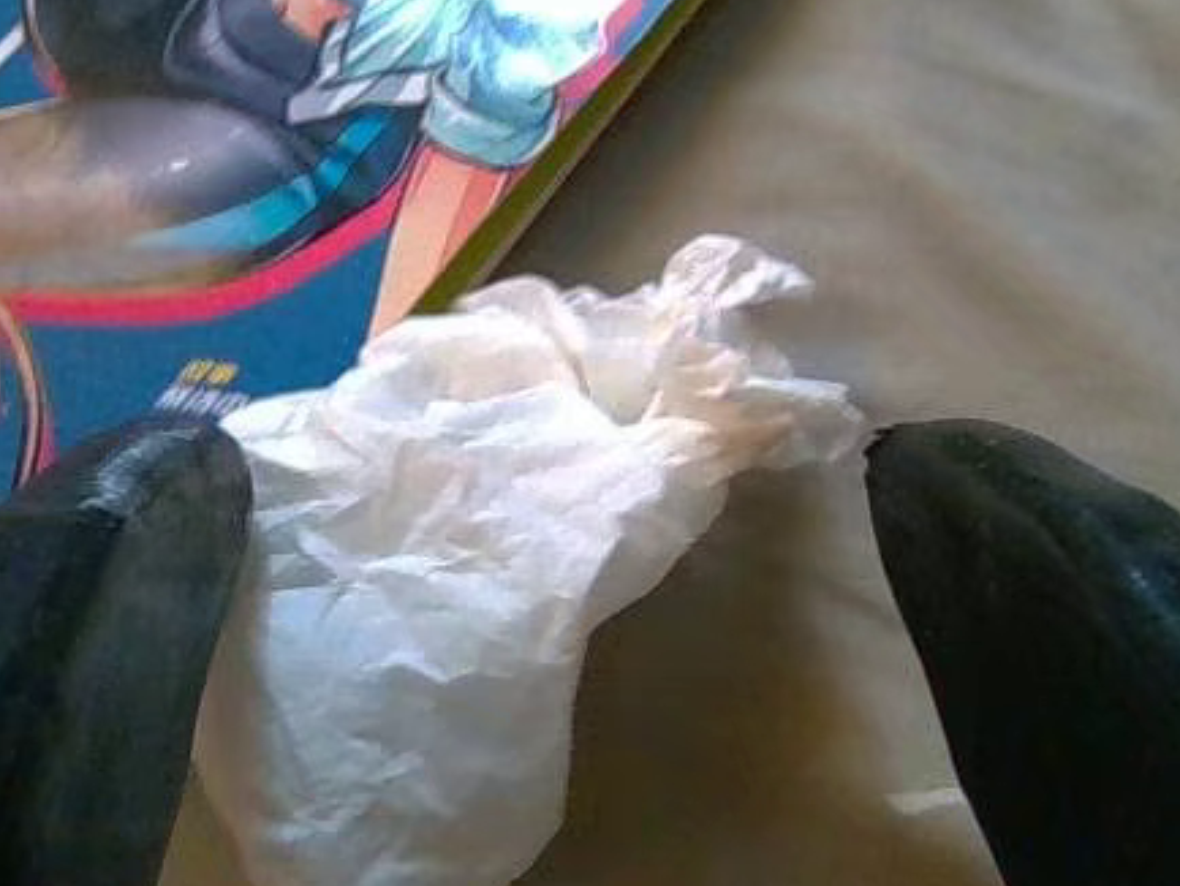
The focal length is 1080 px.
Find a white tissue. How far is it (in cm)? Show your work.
Pixel: (520, 455)
Opposite edges: (235, 833), (650, 285)
Apparent size = sqrt((650 - 235)^2 + (833 - 285)^2) = 687 px
Real size: about 6.3 cm
Depth = focal length * real size / apparent size = 1080 * 6.3 / 687 = 9.9 cm
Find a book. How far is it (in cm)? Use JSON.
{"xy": [123, 77], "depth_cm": 12.4}
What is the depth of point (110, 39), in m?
0.126
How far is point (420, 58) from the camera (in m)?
0.123
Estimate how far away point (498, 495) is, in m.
0.095
